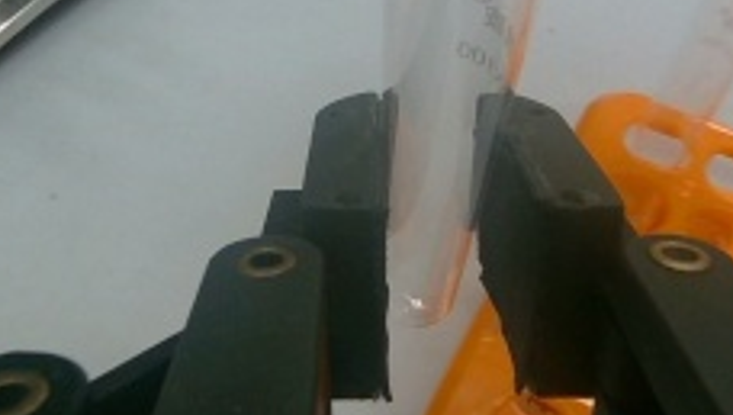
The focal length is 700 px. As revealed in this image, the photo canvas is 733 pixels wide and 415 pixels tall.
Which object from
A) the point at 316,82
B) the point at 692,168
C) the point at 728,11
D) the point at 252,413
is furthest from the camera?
the point at 316,82

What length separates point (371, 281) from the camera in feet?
0.266

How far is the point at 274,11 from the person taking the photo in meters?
0.287

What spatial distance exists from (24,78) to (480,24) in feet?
0.802

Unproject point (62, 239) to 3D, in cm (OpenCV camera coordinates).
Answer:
(-9.9, 1.0, 23.0)

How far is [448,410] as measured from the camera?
5.96 inches

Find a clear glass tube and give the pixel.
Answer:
(467, 17)

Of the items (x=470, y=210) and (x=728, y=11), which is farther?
(x=728, y=11)

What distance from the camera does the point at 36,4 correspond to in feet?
0.885

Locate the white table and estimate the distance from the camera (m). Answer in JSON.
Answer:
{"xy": [69, 210], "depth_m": 0.236}

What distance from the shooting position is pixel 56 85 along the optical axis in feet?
0.872

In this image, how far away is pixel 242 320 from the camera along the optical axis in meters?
0.066

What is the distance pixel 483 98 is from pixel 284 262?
30 millimetres

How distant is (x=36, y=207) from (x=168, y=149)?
1.85 inches

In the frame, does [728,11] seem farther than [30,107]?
No

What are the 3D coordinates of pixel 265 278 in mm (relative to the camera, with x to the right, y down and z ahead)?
(-10, 7, 72)

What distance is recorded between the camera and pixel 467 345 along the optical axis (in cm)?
16.1

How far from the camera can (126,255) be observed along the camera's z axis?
0.226 meters

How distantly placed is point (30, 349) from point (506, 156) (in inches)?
6.85
